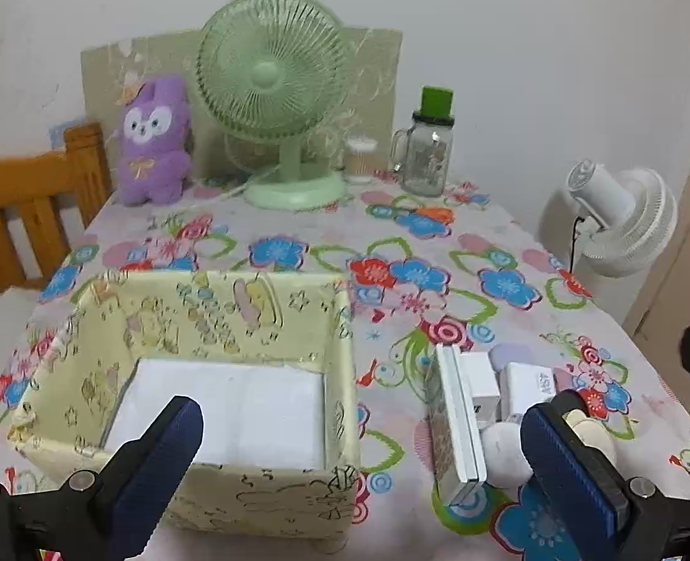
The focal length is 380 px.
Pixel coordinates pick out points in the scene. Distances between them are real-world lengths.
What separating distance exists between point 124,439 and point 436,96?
60.9 cm

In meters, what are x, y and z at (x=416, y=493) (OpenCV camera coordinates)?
(0.049, 0.147, 0.234)

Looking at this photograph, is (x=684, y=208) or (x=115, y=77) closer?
(x=115, y=77)

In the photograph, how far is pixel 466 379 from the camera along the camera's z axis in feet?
0.90

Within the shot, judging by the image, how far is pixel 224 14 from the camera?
15.01 inches

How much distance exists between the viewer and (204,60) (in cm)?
42.0

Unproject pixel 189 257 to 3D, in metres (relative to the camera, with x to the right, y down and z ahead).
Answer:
(-0.195, -0.030, 0.456)

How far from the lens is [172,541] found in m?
0.19

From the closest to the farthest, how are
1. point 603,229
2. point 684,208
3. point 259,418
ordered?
point 259,418
point 603,229
point 684,208

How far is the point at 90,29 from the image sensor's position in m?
0.46

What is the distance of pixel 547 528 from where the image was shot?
0.662 ft

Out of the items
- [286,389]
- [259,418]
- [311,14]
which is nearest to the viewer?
[259,418]

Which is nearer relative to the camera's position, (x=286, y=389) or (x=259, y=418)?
(x=259, y=418)

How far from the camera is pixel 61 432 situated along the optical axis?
180mm

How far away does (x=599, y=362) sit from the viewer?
336 millimetres

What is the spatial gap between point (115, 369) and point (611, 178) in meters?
0.92

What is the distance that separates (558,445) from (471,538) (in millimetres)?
180

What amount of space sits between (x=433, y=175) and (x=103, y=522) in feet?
2.12

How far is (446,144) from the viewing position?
599 millimetres

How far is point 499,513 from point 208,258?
0.41m

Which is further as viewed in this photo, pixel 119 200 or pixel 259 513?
pixel 119 200

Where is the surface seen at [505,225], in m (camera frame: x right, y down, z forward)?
(0.258, -0.090, 0.580)

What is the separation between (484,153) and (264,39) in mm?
549
